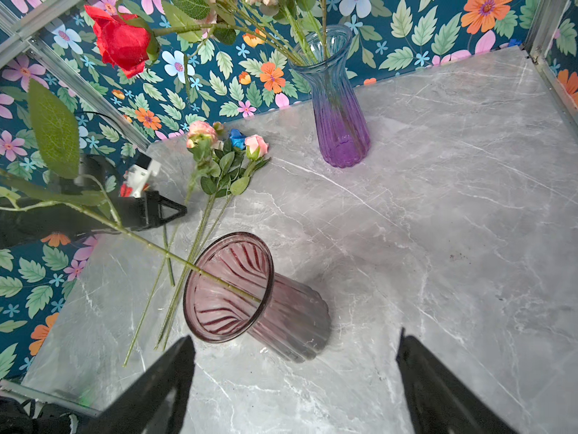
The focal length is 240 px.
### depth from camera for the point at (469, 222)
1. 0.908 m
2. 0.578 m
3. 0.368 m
3. 0.368 m

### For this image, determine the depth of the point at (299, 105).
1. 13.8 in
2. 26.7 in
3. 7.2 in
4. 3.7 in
2. 26.7 in

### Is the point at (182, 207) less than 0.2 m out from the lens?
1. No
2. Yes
1. No

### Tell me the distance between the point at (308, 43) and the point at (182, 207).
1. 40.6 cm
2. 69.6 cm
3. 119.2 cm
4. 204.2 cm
1. 40.6 cm

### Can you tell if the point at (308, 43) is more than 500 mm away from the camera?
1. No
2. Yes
1. No

